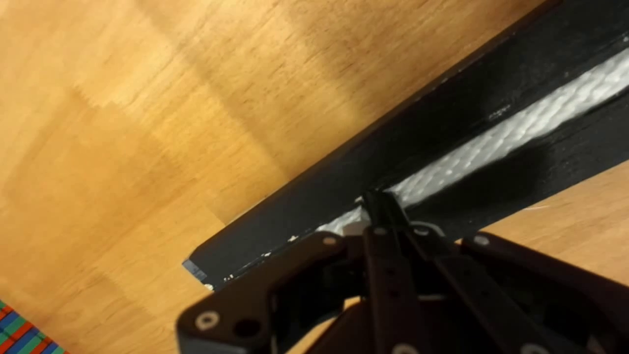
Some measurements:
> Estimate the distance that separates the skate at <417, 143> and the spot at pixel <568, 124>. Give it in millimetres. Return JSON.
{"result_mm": 55}
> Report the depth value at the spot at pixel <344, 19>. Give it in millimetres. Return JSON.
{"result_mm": 188}
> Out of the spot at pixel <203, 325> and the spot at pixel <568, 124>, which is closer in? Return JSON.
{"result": "spot at pixel <203, 325>"}
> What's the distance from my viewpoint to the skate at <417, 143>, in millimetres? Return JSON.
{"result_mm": 153}
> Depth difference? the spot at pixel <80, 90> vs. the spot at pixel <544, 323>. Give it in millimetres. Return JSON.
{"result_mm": 135}
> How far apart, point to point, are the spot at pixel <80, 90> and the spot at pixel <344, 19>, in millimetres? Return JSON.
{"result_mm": 179}
